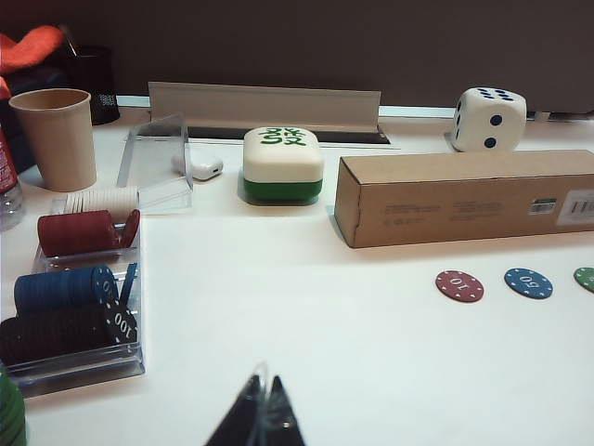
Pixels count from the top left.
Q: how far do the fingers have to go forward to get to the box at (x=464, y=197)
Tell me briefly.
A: 29.3 cm ahead.
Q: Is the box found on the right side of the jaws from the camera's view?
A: Yes.
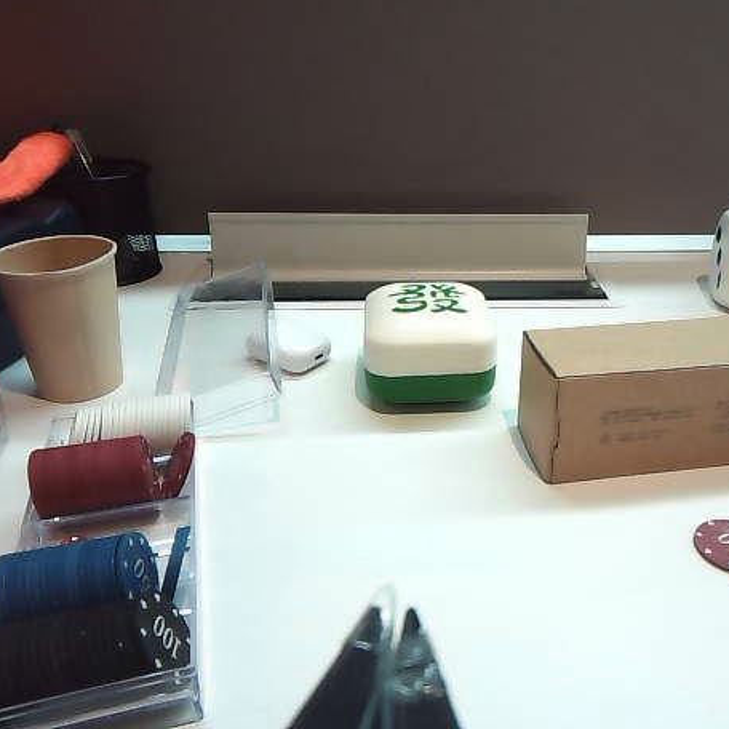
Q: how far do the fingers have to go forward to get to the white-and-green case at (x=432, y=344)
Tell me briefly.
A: 33.0 cm ahead.
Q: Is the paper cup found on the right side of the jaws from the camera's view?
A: No.
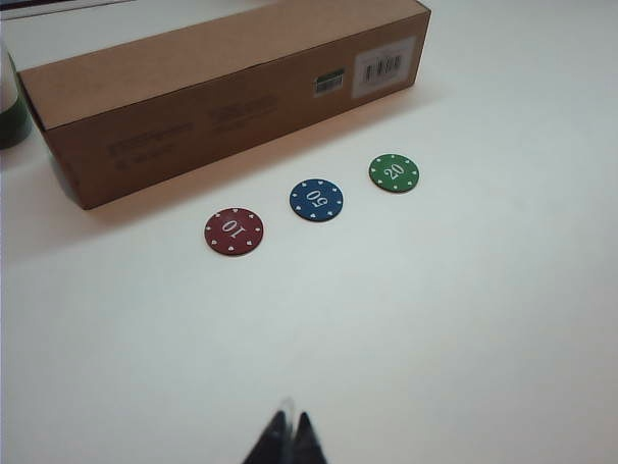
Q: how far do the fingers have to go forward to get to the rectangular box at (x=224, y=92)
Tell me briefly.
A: 25.4 cm ahead.
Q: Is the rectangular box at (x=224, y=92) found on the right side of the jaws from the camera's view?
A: No.
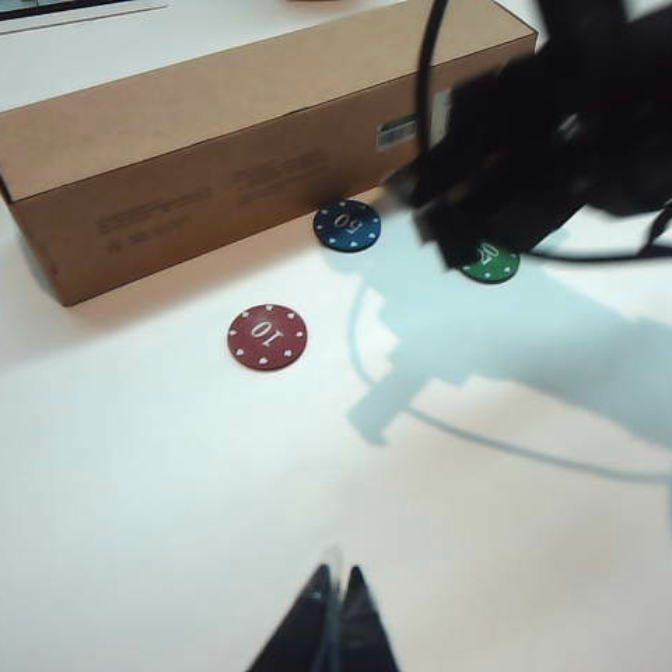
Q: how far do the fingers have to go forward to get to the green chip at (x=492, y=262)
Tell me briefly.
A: 26.2 cm ahead.
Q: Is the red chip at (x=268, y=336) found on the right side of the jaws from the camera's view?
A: No.
